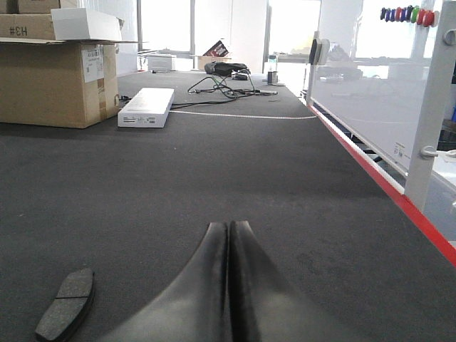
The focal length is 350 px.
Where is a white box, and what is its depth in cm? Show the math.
Location: (147, 110)
Opposite edges: (124, 107), (169, 107)
Apparent span = 169 - 124 = 45 px
Physical span ≈ 15.3 cm
Depth = focal length × physical span / apparent span = 350 × 15.3 / 45 = 119.0 cm
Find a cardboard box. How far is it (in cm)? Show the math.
Location: (60, 85)
Opposite edges: (57, 125), (60, 43)
Apparent span = √((60 - 57)² + (125 - 43)²) = 82 px
Physical span ≈ 24.1 cm
Depth = focal length × physical span / apparent span = 350 × 24.1 / 82 = 102.9 cm
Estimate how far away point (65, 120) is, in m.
1.056
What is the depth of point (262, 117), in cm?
135.1
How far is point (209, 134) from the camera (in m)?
1.074
